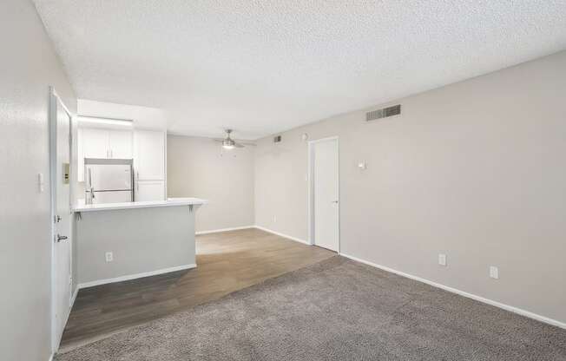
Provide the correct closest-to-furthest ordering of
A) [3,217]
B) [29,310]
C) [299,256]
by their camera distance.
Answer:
[3,217] → [29,310] → [299,256]

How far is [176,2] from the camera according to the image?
1729 mm

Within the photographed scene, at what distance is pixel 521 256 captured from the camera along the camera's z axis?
270 centimetres

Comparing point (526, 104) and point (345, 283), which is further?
point (345, 283)

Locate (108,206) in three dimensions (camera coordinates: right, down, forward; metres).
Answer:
(-2.29, 0.35, 3.49)

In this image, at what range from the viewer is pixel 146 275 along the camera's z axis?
3.83 meters

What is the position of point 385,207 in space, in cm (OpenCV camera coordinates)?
(155, 41, 403)

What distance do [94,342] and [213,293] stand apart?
1.24 meters

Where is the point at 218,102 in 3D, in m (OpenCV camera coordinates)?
(-0.96, -1.16, 3.96)

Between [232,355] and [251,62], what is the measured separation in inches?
102

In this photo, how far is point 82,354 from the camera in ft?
6.93

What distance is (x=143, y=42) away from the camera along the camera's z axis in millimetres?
2248

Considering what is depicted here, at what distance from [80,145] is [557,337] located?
7.13 meters

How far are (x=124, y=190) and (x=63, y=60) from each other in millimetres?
3204

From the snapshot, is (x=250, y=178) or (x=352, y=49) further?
(x=250, y=178)

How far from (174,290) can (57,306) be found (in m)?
1.29

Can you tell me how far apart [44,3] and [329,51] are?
2.08 meters

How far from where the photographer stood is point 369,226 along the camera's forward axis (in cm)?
428

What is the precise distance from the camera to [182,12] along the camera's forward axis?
184 cm

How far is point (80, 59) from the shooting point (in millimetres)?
2535

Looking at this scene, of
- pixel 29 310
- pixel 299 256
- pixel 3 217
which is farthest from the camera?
pixel 299 256

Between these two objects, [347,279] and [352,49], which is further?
[347,279]

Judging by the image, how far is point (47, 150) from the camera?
1959 millimetres
